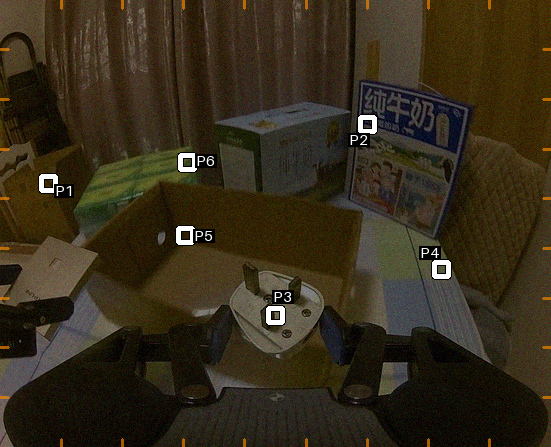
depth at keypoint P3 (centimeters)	12.9
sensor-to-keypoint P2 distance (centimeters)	51.0
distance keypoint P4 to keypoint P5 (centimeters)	47.4
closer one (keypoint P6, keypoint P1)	keypoint P6
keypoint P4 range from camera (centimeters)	43.5
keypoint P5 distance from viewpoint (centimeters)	49.4
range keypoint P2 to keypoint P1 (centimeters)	115.7
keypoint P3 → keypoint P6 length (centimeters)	53.7
